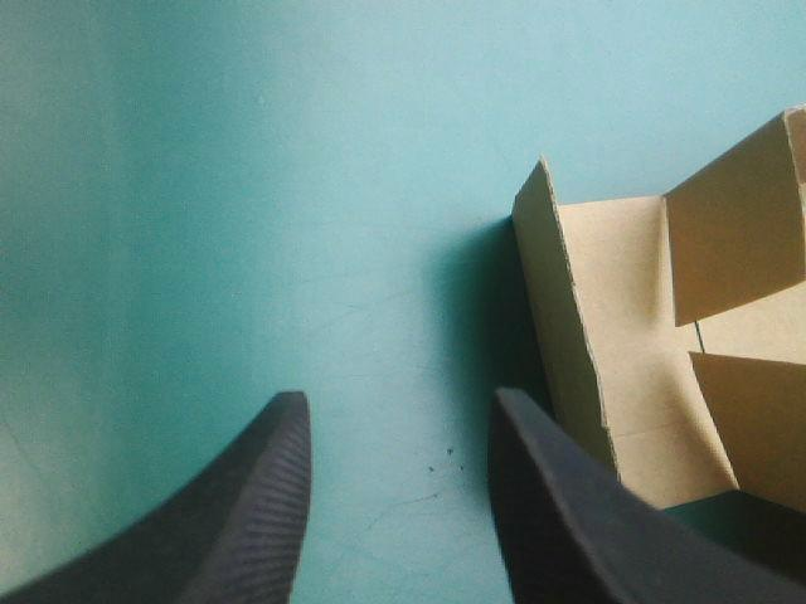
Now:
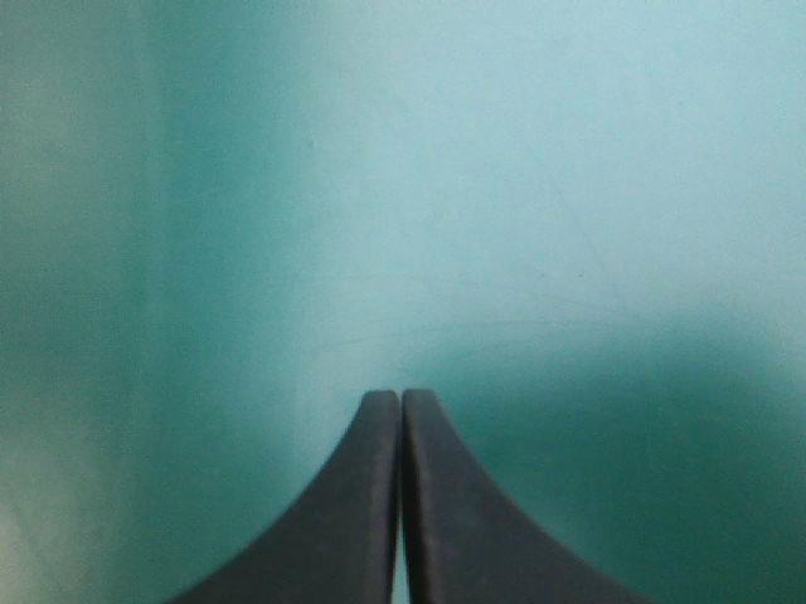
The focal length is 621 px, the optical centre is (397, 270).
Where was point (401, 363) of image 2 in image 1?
[347, 299]
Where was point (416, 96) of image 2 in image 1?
[356, 55]
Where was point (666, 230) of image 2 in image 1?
[588, 173]
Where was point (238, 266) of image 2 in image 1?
[197, 218]
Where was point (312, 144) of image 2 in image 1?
[260, 103]
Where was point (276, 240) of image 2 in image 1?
[230, 194]
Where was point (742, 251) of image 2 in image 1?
[657, 189]
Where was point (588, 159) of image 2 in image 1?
[517, 109]
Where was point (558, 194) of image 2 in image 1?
[489, 143]
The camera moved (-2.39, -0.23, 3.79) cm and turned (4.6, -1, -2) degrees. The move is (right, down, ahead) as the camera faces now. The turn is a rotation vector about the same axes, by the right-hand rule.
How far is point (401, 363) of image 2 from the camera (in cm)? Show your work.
Match in image 1: (347, 299)
Lens distortion: small
With the camera's turn undone = (347, 299) rotated by (-4.6, 1, 2) degrees = (356, 348)
Shift in x = 356 − 401 = -45 px
Pixels from centre = 356 − 397 = -41 px
Depth = (focal length × move right − pixels from centre × move ahead) ÷ shift = (621 × (-2.39) − (-41) × 3.79) ÷ (-45) = (-1484.19 − (-155.39)) ÷ (-45) = -1328.8 ÷ (-45) = 29.5 cm
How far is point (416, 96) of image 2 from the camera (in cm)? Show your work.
Match in image 1: (356, 55)
Lens distortion: small
With the camera's turn undone = (356, 55) rotated by (-4.6, 1, 2) degrees = (374, 109)
Shift in x = 374 − 416 = -42 px
Pixels from centre = 374 − 397 = -23 px
Depth = (focal length × move right − pixels from centre × move ahead) ÷ shift = (621 × (-2.39) − (-23) × 3.79) ÷ (-42) = (-1484.19 − (-87.17)) ÷ (-42) = -1397.02 ÷ (-42) = 33.3 cm
